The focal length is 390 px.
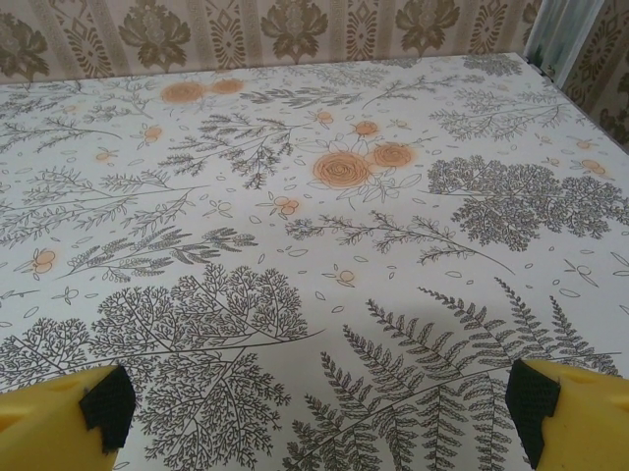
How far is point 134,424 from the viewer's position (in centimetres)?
16.1

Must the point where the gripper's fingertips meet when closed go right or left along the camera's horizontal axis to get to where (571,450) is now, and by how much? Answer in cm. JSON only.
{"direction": "right", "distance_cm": 4.7}

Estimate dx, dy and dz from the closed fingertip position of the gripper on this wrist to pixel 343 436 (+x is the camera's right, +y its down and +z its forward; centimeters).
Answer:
(1.0, 4.7, 6.4)

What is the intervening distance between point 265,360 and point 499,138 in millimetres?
243

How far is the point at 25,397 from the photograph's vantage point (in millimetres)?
72

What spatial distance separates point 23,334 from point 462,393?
21.3 centimetres

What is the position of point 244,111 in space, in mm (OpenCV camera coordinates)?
(-63, -106, 327)

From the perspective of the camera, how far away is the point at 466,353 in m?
0.180

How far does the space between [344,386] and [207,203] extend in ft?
0.478

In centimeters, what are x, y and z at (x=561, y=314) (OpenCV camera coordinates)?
(12.4, 4.0, 19.3)

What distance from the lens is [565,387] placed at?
0.074m

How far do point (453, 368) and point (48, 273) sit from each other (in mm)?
222

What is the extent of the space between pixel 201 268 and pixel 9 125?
24.6 centimetres

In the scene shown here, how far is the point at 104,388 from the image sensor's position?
8.1 centimetres

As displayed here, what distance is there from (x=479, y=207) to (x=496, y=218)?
0.013 metres

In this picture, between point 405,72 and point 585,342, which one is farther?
point 405,72

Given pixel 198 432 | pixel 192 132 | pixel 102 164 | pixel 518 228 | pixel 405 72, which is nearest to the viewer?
pixel 198 432

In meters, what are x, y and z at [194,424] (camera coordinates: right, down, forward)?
(-0.052, 0.080, 0.161)

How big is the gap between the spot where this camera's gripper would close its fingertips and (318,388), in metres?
0.084

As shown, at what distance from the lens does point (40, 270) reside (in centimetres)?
21.6

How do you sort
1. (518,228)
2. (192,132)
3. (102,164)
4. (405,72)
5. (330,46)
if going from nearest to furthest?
(518,228) → (102,164) → (192,132) → (405,72) → (330,46)

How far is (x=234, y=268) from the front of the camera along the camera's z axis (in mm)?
216

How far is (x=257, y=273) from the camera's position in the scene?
8.38 inches

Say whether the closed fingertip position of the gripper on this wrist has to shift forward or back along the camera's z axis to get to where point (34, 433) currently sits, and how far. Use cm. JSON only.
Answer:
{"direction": "back", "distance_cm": 3.1}

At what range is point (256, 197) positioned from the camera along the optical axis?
254 mm

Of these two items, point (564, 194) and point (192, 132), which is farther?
point (192, 132)

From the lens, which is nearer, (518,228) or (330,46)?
(518,228)
